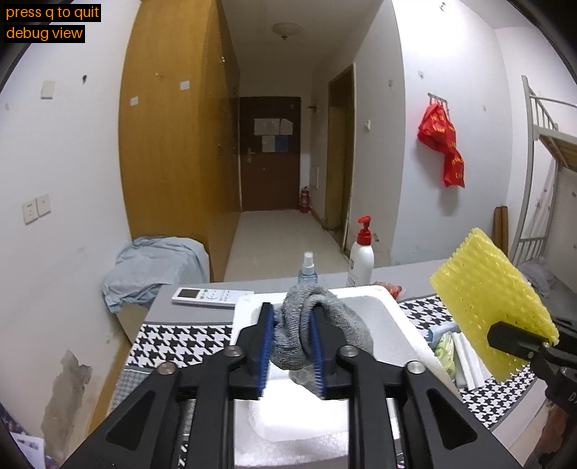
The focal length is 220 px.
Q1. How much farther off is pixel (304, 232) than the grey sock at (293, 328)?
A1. About 2.87 m

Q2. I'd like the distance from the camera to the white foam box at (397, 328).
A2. About 0.19 m

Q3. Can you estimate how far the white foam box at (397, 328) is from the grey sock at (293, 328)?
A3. About 0.14 m

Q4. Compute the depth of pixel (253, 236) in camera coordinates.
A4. About 2.85 m

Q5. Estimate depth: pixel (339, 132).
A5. About 2.45 m

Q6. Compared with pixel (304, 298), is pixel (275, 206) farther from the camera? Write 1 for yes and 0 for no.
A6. 1

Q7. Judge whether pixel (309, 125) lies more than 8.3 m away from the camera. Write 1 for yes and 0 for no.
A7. 0

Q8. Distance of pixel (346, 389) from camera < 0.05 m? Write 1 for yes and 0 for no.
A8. 0

